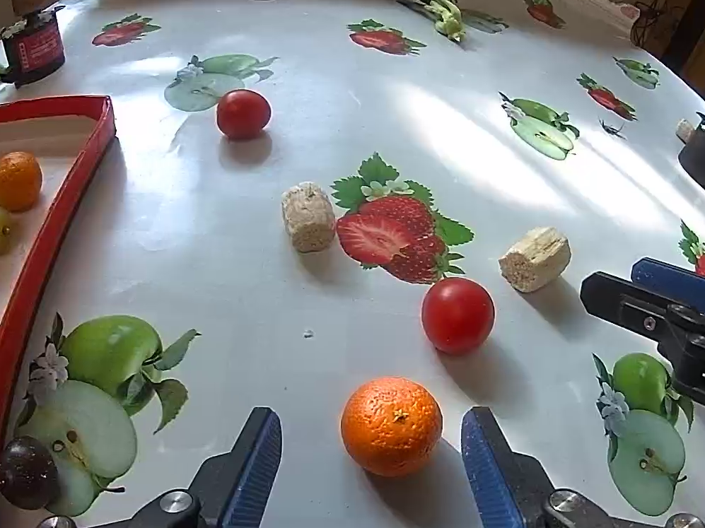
Question: If a gripper meant to grasp the rightmost of the green fruit at (641, 378) or the orange at (389, 423) in the image slipped onto the other one, which did it end up grasping?
Answer: The orange

Question: If something is placed just left of the green fruit at (641, 378) in the picture, is it on the side of the green fruit at (641, 378) that faces the orange at (389, 423)?
Answer: Yes

Question: Which half of the photo should I crop off to keep the small dark purple round fruit at (28, 471), left or right?
Answer: Right

Question: Suppose the green fruit at (641, 378) and the small dark purple round fruit at (28, 471) traded spots. Would the green fruit at (641, 378) then be farther from the camera than the small dark purple round fruit at (28, 471)?
Answer: No

